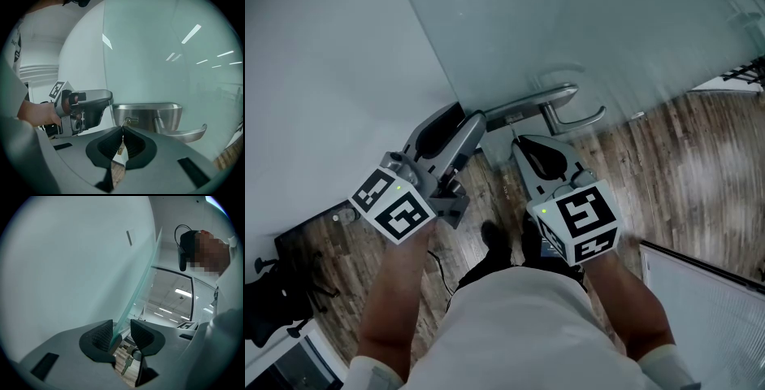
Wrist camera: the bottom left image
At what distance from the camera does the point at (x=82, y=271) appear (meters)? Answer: approximately 0.133 m
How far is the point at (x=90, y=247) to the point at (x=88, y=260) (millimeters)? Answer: approximately 36 mm
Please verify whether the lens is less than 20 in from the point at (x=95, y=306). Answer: yep
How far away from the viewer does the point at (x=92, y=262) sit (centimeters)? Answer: approximately 14.7 cm
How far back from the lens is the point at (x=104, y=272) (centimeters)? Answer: approximately 19.8 cm
